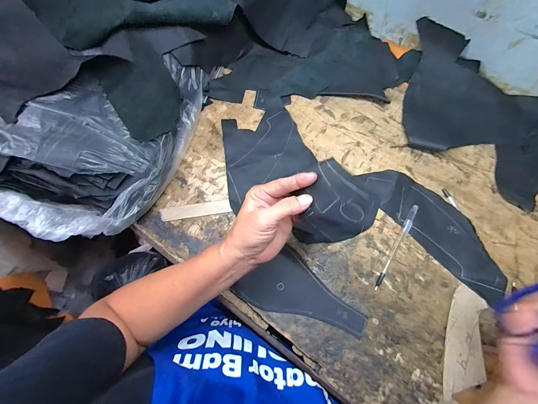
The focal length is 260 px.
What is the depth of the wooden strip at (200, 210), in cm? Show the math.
Edge pixels: (160, 215), (230, 206)
Actual span across the view ≈ 12.2 cm
Span in the image = √((230 − 160)² + (215 − 206)²) = 71 px
Depth = focal length × actual span ÷ span in the image = 260 × 12.2 ÷ 71 = 44.7 cm
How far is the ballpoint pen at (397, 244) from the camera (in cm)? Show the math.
Edge pixels: (417, 205), (375, 290)
Actual span across the view ≈ 15.4 cm
Span in the image = √((417 − 375)² + (290 − 205)²) = 95 px
Depth = focal length × actual span ÷ span in the image = 260 × 15.4 ÷ 95 = 42.1 cm
